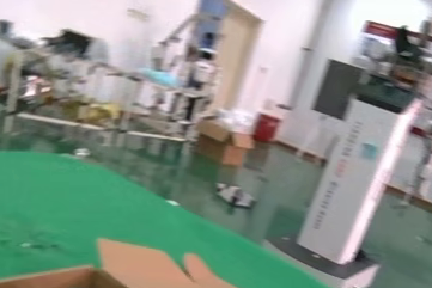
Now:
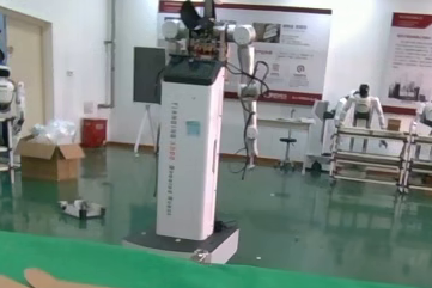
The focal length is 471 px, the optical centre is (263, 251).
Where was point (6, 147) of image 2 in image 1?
[189, 121]
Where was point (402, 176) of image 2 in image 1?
out of view
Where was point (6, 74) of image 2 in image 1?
[210, 58]
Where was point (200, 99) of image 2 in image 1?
[386, 125]
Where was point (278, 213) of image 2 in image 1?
[419, 259]
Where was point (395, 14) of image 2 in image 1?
out of view
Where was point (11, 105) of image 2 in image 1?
[205, 86]
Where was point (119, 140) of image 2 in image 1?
[285, 141]
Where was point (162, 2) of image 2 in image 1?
[369, 23]
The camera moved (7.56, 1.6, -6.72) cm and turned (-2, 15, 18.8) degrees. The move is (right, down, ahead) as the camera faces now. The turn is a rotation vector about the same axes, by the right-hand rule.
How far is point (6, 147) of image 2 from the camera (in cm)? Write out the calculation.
Match in image 1: (189, 121)
Lens distortion: small
With the camera's turn undone = (189, 121) rotated by (2, -15, -18.8) degrees = (8, 146)
Shift in x = 8 − 6 = 2 px, too small to triangulate
Estimated depth ≈ 524.5 cm
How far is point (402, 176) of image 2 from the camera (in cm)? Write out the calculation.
Match in image 1: out of view, so can't triangulate
Estimated depth ≈ 601.1 cm
